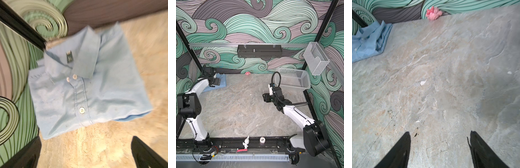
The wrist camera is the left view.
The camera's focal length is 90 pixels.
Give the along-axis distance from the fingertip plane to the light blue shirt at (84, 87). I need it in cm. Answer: 12.9 centimetres.
